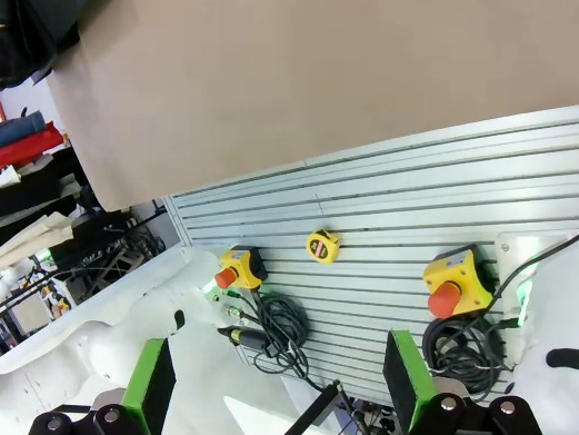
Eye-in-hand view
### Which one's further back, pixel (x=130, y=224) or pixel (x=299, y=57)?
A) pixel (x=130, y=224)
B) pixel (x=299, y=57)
A)

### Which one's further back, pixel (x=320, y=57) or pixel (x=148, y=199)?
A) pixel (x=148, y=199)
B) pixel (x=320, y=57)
A)

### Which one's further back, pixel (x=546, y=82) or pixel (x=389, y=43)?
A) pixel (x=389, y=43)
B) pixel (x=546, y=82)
A)

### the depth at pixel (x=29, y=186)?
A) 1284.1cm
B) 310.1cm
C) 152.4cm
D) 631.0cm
C)

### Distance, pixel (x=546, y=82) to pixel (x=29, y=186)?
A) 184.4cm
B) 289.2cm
A)

